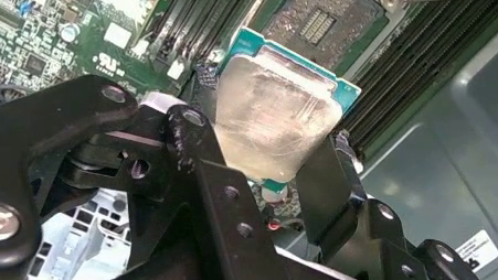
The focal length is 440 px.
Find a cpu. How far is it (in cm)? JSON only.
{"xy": [278, 107], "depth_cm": 14.2}
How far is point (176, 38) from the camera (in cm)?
25.4
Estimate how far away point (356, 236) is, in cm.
11.2
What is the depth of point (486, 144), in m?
0.227
